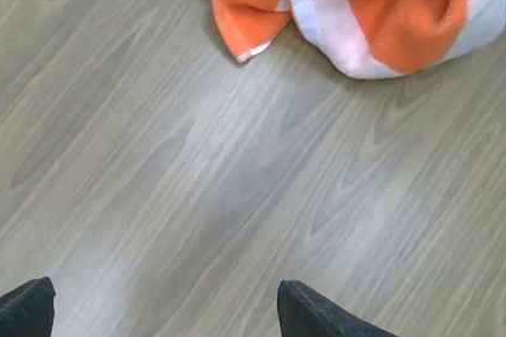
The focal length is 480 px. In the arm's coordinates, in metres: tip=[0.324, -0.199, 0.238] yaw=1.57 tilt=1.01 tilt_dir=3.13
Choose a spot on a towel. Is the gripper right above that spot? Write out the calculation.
Towel: at (392, 7)
Where the gripper would land: (170, 292)
Offset right in the image ≈ 0.164 m
Offset up in the image ≈ 0.207 m
Image right, in the arm's axes = (cos(yaw), sin(yaw)) = (cos(1.57), sin(1.57)) = (0.001, 1.000)
Image up, in the arm's axes = (-sin(yaw), cos(yaw)) = (-1.000, 0.001)
Move = offset right × image right + offset up × image up = 0.164 × (0.001, 1.000) + 0.207 × (-1.000, 0.001) = (-0.207, 0.164) m
Goal = tip + move = (0.324, -0.199) + (-0.207, 0.164) = (0.117, -0.035) m
Length of the move = √((-0.207)² + 0.164²) = 0.264 m
Lined up (within 0.02 m)? 0.264 ≥ 0.02, so no
